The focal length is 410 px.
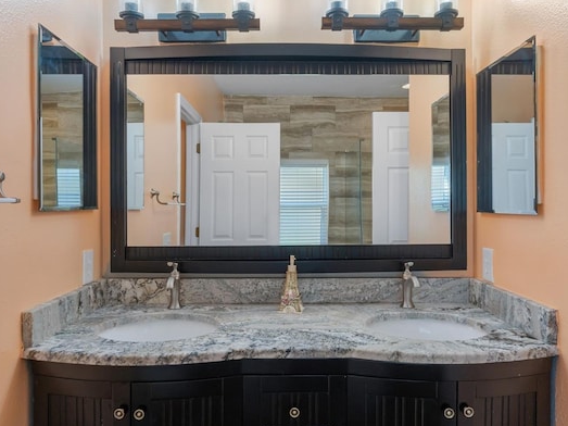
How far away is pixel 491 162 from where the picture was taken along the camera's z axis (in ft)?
5.24

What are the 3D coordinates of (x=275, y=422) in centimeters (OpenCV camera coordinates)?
(-3, 62, 124)

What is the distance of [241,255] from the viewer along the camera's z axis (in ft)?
5.68

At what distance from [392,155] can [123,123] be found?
44.9 inches

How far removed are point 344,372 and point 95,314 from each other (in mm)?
975

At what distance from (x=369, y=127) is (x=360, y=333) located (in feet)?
2.78

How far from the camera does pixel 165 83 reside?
68.5 inches

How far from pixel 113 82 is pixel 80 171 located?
43cm

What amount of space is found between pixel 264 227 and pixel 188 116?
564 millimetres

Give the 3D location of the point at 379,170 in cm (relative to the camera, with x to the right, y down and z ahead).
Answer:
(40, -18, 173)

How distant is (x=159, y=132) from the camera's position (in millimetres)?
1741

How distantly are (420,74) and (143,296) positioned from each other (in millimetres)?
1500

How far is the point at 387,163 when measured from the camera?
5.68 ft

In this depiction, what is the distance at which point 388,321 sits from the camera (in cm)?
162

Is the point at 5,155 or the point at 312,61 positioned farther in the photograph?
the point at 312,61

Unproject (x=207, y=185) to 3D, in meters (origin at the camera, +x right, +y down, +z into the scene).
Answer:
(-0.32, -0.12, 1.73)

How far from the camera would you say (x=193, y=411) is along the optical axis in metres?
1.22

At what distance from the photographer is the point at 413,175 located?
174 centimetres

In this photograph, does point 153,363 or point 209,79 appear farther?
point 209,79

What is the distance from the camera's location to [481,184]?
5.51 feet

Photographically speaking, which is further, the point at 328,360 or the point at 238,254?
the point at 238,254
